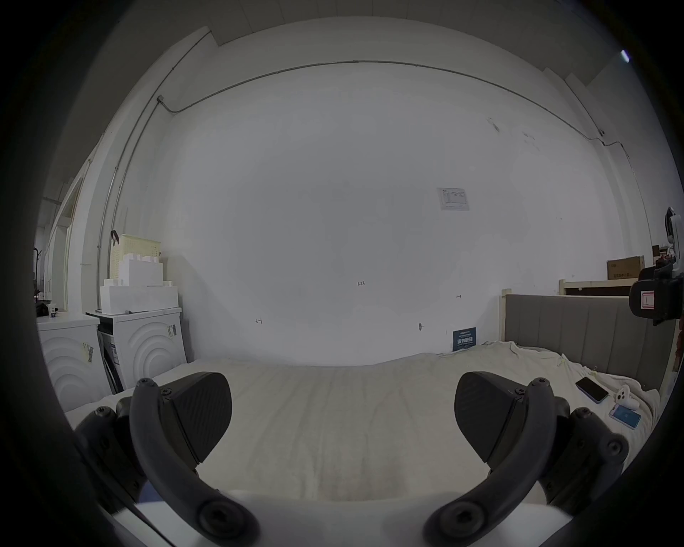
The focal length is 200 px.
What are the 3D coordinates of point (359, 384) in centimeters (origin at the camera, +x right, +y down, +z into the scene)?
(7.6, 49.3, 81.6)

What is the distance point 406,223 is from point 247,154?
126.6 centimetres

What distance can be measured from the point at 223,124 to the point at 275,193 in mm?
1068

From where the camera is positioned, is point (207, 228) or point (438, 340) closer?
point (438, 340)

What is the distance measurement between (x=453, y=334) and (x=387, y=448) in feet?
3.004

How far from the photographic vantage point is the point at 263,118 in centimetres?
126.5

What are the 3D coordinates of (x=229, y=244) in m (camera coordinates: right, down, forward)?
(-0.758, -0.199, 1.212)

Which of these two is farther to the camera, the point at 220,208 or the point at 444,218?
the point at 220,208

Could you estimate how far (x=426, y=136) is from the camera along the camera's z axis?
118.2cm

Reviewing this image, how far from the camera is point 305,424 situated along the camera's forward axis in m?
0.523

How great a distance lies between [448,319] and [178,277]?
6.364ft

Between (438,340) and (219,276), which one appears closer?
(438,340)

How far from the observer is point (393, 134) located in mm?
1194

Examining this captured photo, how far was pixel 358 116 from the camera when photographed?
47.93 inches

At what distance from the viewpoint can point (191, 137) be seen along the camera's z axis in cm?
132.0

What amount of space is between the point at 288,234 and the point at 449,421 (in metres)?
1.209

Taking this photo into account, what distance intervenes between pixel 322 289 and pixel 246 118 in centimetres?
162.2

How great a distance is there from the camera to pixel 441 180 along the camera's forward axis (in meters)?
1.161

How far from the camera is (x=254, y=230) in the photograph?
1.206 meters

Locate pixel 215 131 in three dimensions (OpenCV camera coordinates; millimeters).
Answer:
(-1154, -1295, 1293)

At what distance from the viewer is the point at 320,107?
1.241 meters
